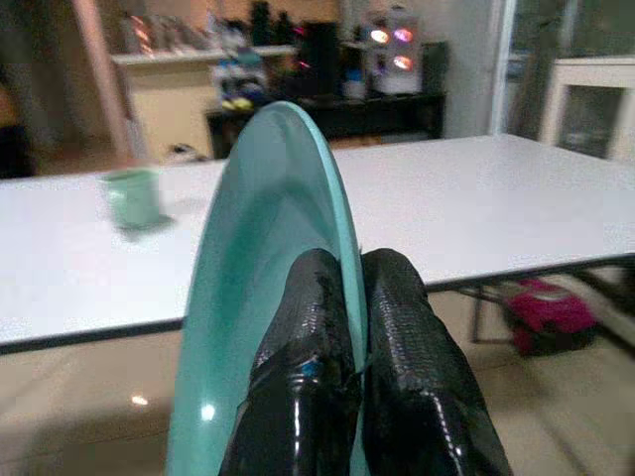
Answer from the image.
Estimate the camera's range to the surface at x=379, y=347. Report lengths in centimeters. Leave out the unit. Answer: 6.5
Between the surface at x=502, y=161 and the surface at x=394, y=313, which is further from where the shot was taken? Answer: surface at x=502, y=161
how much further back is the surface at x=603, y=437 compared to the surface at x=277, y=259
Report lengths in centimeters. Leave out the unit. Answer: 76.7
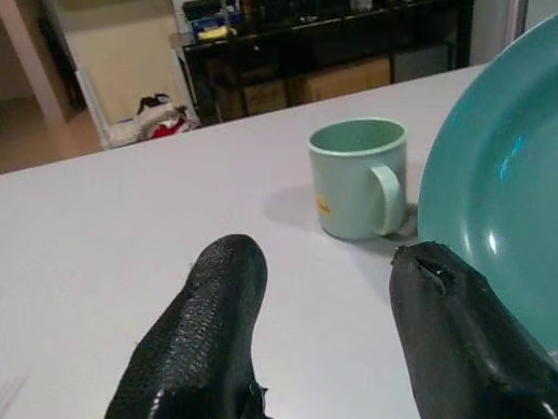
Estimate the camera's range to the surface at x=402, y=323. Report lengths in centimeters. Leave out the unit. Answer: 8.7
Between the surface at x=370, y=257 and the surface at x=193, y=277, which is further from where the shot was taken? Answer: surface at x=370, y=257
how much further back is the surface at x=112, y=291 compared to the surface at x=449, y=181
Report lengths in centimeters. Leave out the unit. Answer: 11.9
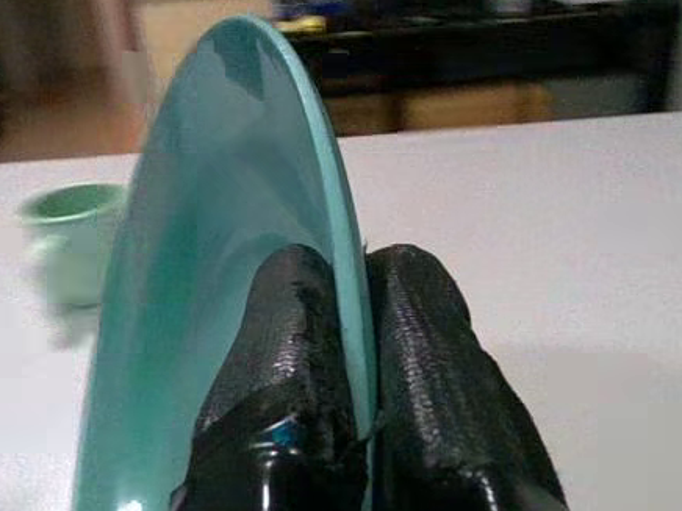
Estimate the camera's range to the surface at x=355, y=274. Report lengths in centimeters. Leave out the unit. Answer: 7.5
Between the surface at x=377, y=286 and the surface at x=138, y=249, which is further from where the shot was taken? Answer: surface at x=138, y=249
